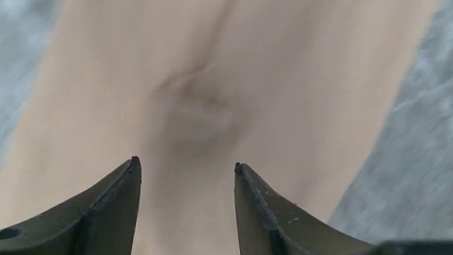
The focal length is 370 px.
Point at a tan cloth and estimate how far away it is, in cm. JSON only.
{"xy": [228, 32], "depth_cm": 21.9}
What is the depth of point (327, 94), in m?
0.23
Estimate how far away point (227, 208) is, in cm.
23.4
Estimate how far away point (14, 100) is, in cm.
22.0
